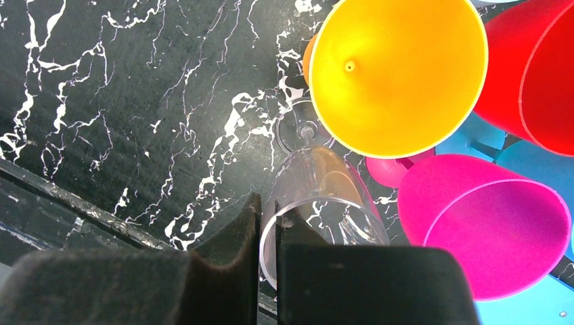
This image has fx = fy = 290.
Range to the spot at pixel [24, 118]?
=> around 0.31 metres
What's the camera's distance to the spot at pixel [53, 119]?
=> around 0.31 metres
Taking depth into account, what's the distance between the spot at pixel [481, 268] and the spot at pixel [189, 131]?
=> around 0.29 metres
